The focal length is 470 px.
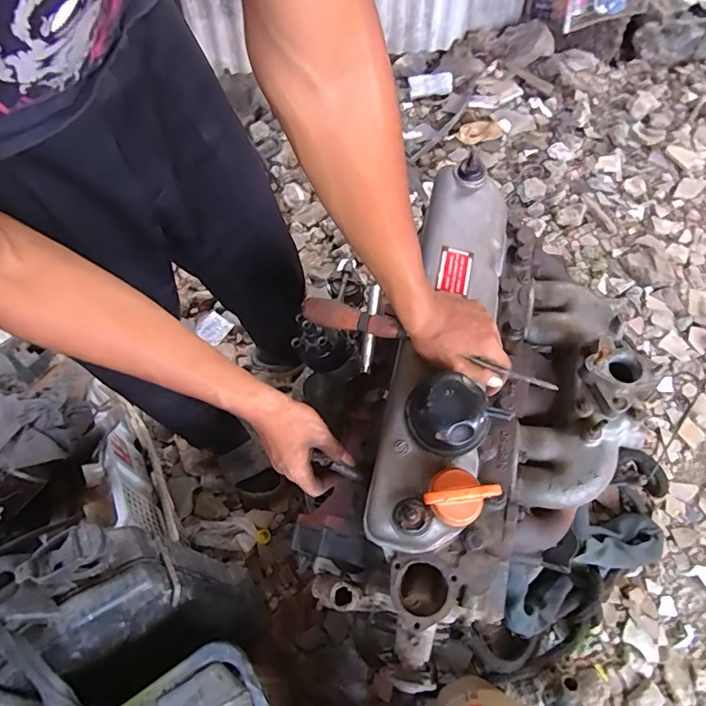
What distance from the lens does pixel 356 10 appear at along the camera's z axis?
0.267 metres

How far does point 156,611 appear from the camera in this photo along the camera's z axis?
2.125 ft

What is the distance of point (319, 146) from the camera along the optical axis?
0.325 metres

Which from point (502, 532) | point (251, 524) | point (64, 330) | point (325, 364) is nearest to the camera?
point (64, 330)

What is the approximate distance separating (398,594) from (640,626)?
647 mm

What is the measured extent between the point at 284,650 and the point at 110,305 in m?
0.788

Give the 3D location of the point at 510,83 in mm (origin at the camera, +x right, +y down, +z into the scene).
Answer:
(522, -873, 1579)

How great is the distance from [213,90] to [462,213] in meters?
0.317

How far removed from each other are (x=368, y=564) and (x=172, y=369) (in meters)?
0.358

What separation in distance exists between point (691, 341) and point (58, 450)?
53.44 inches

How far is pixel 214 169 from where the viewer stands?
23.10 inches

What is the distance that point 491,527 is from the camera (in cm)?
50.5

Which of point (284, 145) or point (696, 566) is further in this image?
point (284, 145)

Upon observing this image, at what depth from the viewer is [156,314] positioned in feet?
1.437

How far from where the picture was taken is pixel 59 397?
78.7 centimetres

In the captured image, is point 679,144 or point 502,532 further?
point 679,144

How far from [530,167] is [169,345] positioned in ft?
4.488

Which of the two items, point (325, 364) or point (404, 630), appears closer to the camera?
point (404, 630)

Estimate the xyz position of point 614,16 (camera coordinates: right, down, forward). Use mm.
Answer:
(870, -1103, 1593)

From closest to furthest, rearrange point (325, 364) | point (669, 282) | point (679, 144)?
1. point (325, 364)
2. point (669, 282)
3. point (679, 144)

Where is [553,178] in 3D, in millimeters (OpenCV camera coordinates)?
(606, -517, 1420)

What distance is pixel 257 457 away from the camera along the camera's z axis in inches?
40.82

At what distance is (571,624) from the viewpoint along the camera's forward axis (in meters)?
0.827
